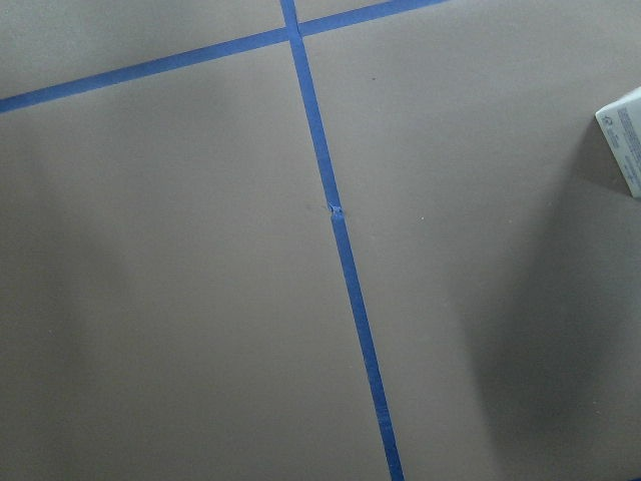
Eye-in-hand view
What's the z-distance of pixel (295, 262) from the camera? Answer: Looks like 0.353 meters.
Pixel (295, 262) to pixel (242, 244), how far? Answer: Around 0.042 meters, point to point.
Give me the range from the camera to pixel (294, 405). Answer: Approximately 0.361 meters.
Could you estimate how far pixel (145, 378) is from the camera? Answer: Close to 0.362 meters.
